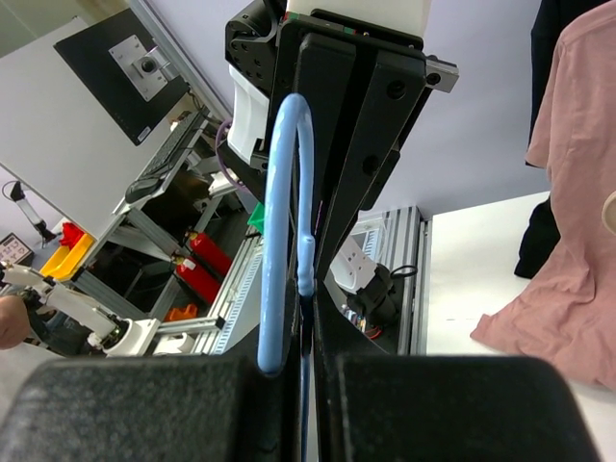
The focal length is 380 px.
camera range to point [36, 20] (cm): 230.7
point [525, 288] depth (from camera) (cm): 64.4
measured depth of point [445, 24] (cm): 61.4
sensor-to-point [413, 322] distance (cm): 71.3
